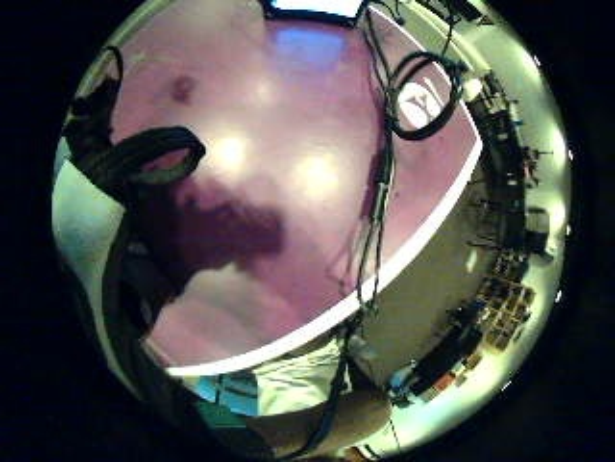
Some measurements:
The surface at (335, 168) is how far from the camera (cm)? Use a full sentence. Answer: The z-distance from the camera to the surface at (335, 168) is 15.2 cm.
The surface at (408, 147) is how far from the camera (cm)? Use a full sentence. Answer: The z-distance from the camera to the surface at (408, 147) is 17.2 cm.
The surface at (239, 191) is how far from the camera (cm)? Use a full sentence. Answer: The z-distance from the camera to the surface at (239, 191) is 13.1 cm.
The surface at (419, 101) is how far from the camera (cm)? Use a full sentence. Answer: The z-distance from the camera to the surface at (419, 101) is 18.9 cm.
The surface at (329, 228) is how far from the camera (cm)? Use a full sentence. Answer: The z-distance from the camera to the surface at (329, 228) is 15.0 cm.
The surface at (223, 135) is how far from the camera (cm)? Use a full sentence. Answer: The z-distance from the camera to the surface at (223, 135) is 12.7 cm.
